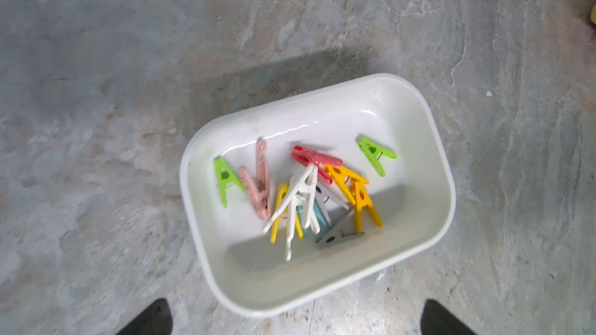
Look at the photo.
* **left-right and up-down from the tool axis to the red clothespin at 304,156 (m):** 0.010 right, 0.039 down
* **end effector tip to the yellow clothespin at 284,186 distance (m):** 0.192
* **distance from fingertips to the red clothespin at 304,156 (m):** 0.202
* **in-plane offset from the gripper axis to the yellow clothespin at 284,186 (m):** 0.013 left, 0.065 down
